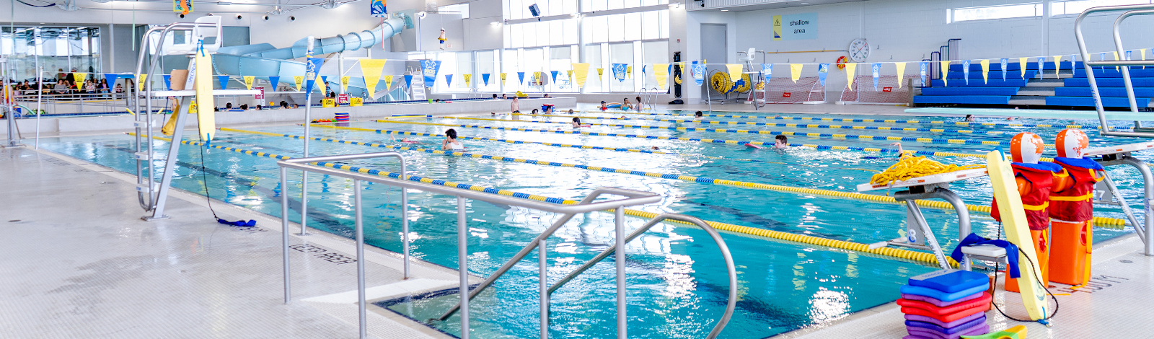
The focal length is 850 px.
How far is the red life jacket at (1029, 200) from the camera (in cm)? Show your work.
Edge pixels: (1048, 162), (1030, 230)
Real size ≈ 29.1 cm
Size in the image = √((1048 - 1030)² + (230 - 162)²) = 70 px
Depth = focal length · real size / size in the image = 850 · 29.1 / 70 = 353.4 cm
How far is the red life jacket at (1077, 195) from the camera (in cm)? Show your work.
Edge pixels: (1075, 158), (1075, 221)
Real size ≈ 27.5 cm
Size in the image = 221 - 158 = 63 px
Depth = focal length · real size / size in the image = 850 · 27.5 / 63 = 371.0 cm
